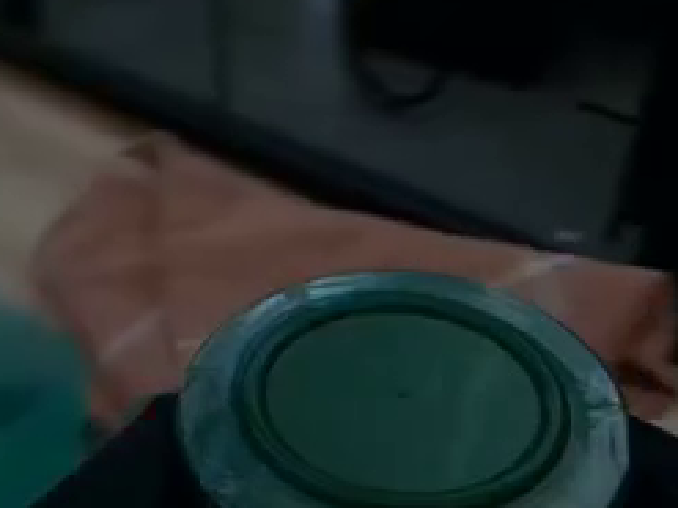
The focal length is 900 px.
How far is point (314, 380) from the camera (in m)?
0.090
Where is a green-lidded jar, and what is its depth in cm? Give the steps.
Pixel: (404, 418)
Endpoints: (193, 473), (624, 473)
Apparent span = 624 − 193 = 431 px
Physical span ≈ 3.9 cm
Depth = focal length × physical span / apparent span = 900 × 3.9 / 431 = 8.1 cm
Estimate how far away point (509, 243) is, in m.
0.390
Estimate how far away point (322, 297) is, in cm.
9.9
